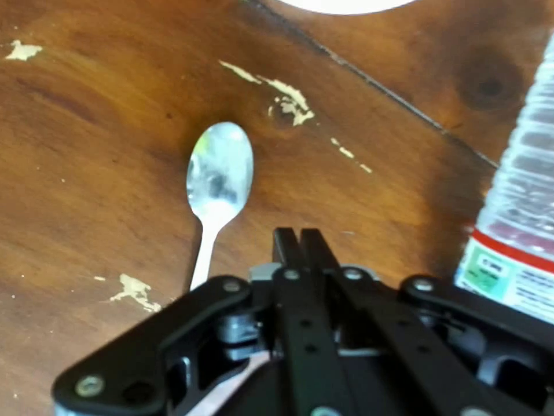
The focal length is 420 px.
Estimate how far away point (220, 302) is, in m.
0.112
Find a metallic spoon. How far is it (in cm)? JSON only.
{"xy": [220, 170], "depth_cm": 19.6}
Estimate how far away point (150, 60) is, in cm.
19.0
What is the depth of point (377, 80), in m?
0.199
